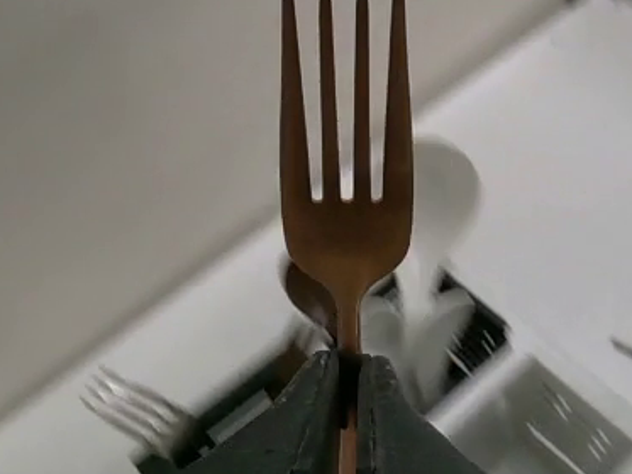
The point at x=187, y=165 has a depth from the camera of 0.51 meters.
The scene depth at the point at x=532, y=88 is 0.68 meters.
The range from the camera to the point at x=72, y=473 is 0.49 meters.
